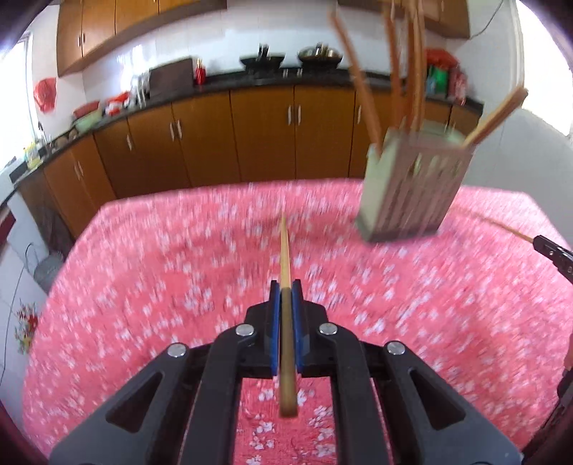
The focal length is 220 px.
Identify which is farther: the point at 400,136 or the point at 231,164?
the point at 231,164

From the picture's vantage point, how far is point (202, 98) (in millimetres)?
1081

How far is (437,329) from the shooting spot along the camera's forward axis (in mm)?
170

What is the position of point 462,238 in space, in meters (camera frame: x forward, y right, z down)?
(0.265, 0.281, 0.008)

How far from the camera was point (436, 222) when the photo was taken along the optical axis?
262 millimetres

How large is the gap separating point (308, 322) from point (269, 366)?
2.7 centimetres

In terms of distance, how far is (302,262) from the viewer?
0.817ft

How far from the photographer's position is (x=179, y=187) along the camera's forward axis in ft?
4.930

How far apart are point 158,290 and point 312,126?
4.311 ft

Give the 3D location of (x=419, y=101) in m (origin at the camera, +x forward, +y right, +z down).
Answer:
(0.138, 0.116, -0.114)

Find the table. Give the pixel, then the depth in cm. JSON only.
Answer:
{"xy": [143, 286], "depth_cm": 22.1}

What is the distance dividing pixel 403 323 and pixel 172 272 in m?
0.263

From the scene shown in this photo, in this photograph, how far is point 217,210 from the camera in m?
0.326

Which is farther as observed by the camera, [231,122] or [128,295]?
[231,122]

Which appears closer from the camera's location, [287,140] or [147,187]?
[287,140]

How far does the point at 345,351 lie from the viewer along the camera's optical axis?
0.066 meters

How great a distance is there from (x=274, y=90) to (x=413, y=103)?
3.965ft

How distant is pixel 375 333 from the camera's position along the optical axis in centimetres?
17.9
